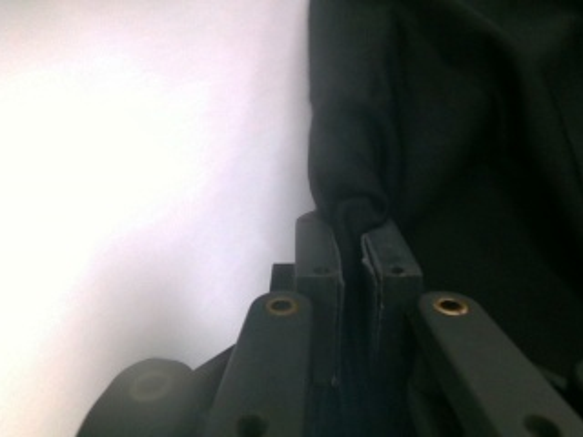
proximity winner the surface at (521,244) vs the surface at (173,30)	the surface at (521,244)
